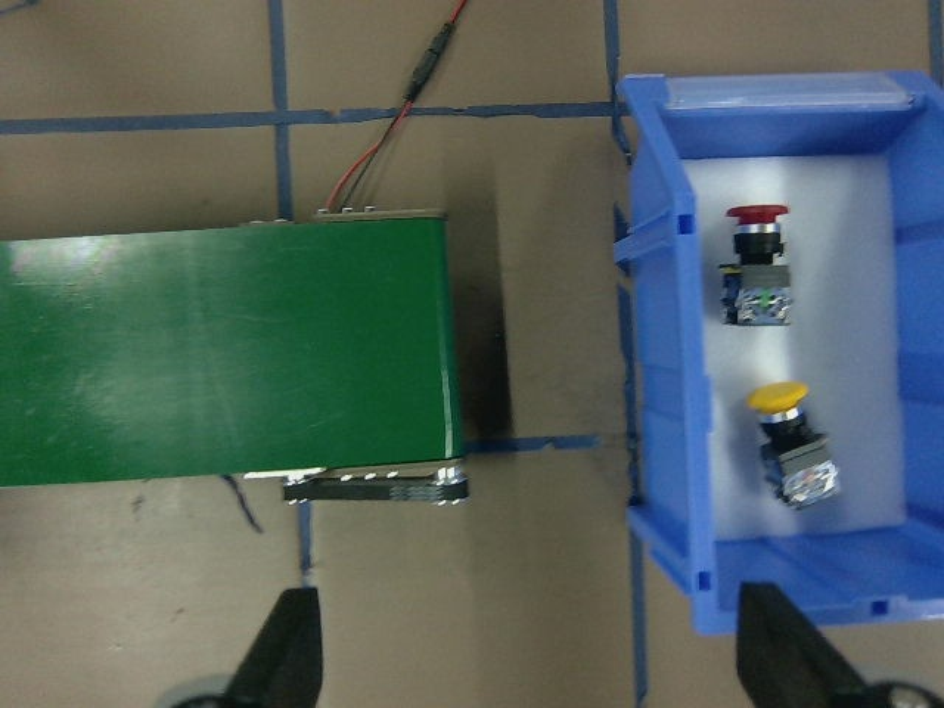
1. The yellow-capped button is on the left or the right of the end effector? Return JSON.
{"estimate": "right"}
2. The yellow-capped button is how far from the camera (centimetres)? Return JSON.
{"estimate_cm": 44.3}
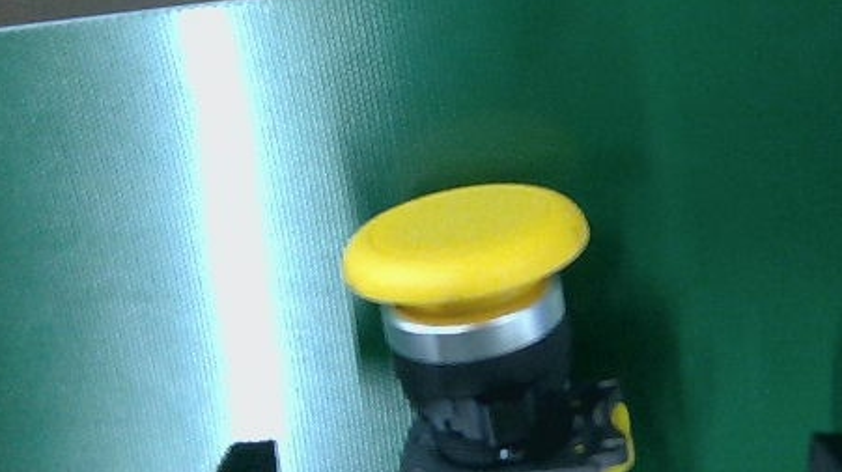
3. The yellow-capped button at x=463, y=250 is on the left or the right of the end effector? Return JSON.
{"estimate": "left"}
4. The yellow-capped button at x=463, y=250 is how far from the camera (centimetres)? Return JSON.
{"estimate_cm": 13.5}
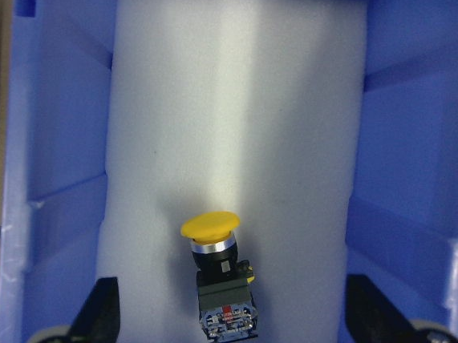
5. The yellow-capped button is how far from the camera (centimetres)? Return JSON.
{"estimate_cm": 23.5}
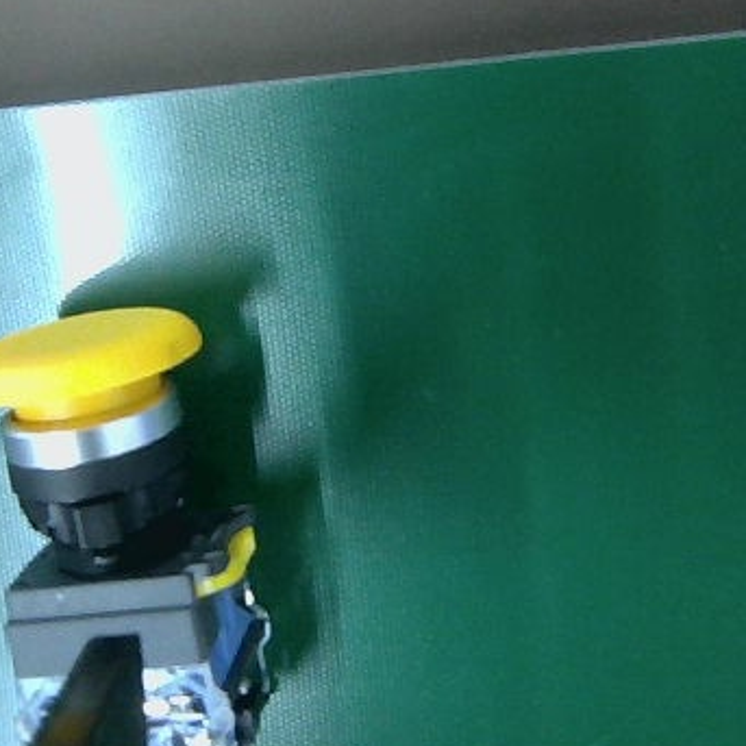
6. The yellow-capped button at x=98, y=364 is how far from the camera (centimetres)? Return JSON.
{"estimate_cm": 15.9}
